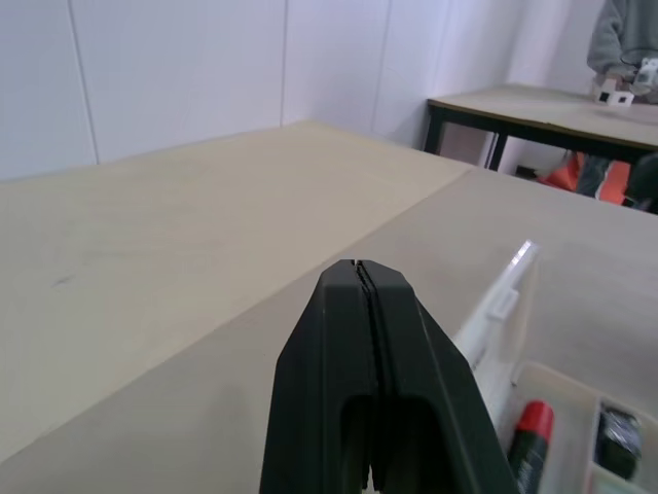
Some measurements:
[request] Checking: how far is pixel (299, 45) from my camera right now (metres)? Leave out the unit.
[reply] 0.75
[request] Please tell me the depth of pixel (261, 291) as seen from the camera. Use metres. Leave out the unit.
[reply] 0.33
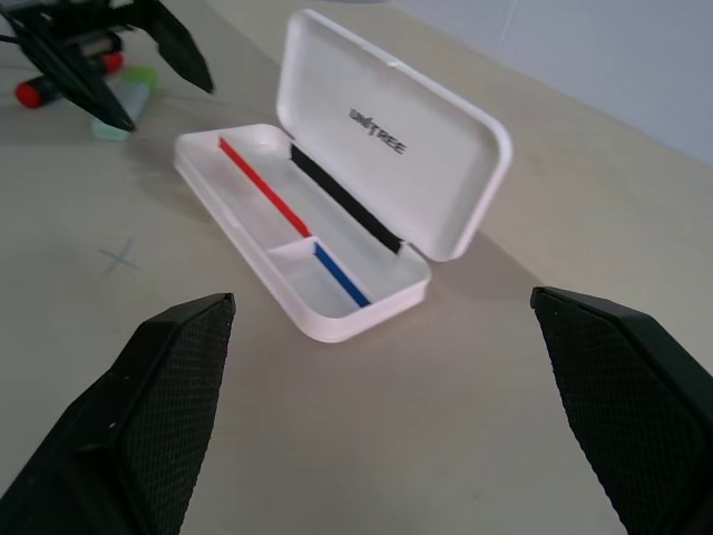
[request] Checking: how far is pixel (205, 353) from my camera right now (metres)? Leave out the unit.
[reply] 0.08
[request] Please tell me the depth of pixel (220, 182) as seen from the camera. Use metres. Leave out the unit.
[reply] 0.31
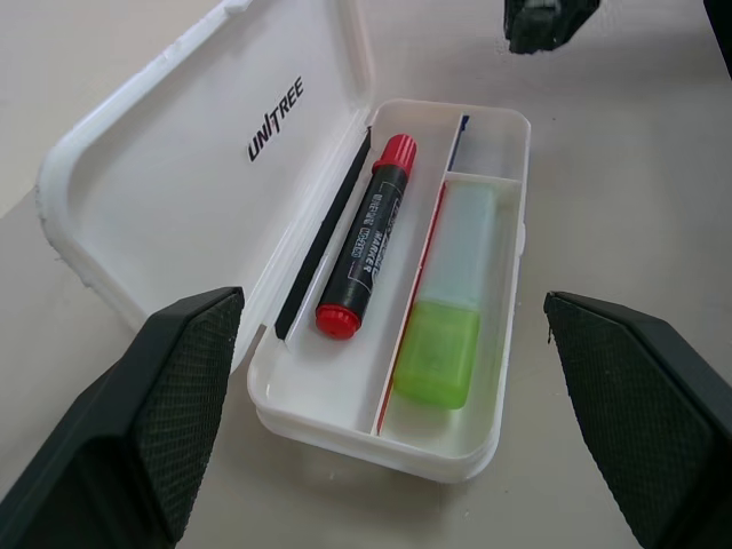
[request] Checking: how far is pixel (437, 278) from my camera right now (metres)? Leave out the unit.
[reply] 0.20
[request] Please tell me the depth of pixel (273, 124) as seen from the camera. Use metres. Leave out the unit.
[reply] 0.18
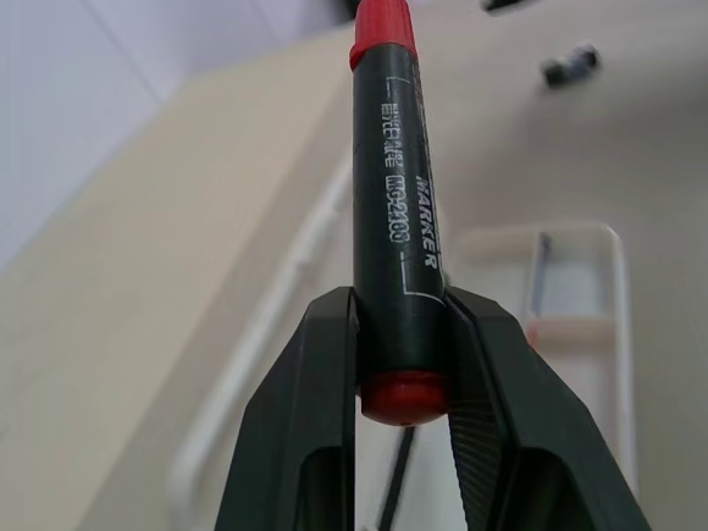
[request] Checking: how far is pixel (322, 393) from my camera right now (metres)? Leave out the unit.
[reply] 0.06
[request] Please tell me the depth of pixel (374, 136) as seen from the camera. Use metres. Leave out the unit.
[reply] 0.11
